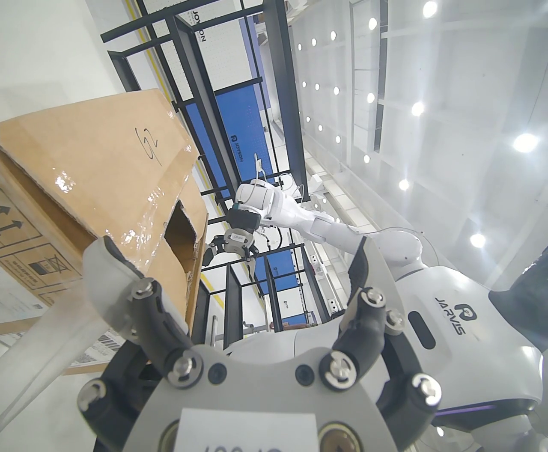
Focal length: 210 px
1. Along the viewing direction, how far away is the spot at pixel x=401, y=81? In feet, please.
12.5 ft
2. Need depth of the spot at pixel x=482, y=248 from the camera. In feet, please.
11.9 ft
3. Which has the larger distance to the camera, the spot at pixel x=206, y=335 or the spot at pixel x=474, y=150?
the spot at pixel x=474, y=150
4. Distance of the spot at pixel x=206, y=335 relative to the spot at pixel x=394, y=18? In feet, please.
19.6 ft
